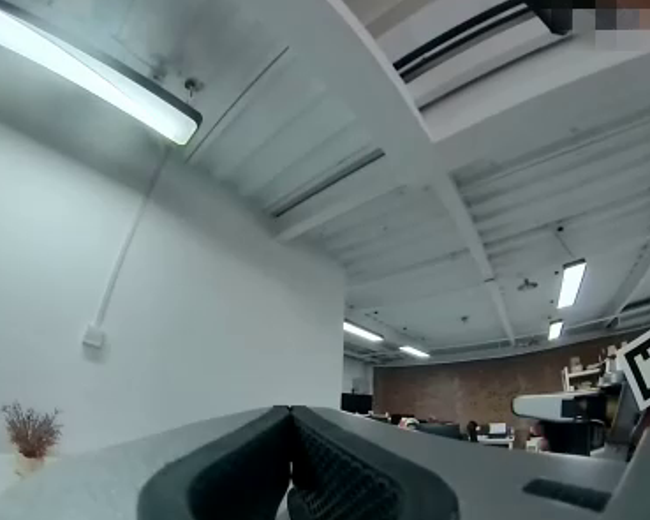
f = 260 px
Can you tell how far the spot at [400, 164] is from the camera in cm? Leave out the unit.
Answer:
153
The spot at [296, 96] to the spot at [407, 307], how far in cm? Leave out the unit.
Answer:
419
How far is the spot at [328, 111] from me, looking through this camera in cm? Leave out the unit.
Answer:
150
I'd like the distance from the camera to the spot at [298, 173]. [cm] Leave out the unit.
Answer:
194
